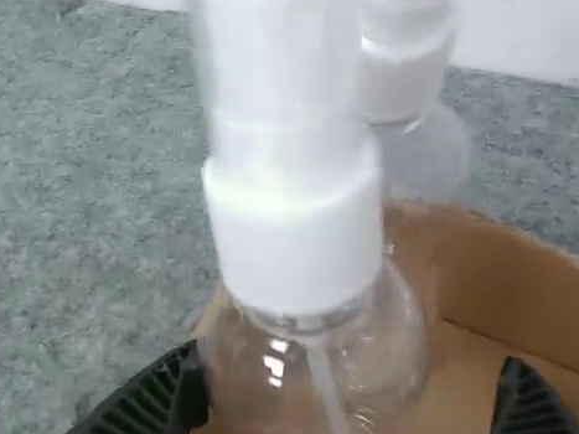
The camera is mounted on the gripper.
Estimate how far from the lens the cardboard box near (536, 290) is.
18 centimetres

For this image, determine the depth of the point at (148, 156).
27 centimetres

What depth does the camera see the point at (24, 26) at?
37 centimetres

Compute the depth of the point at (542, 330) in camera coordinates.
19 centimetres

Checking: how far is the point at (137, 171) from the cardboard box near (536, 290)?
18 centimetres

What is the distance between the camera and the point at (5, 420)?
18 centimetres

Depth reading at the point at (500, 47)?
29 centimetres

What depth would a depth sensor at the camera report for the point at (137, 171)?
27 centimetres

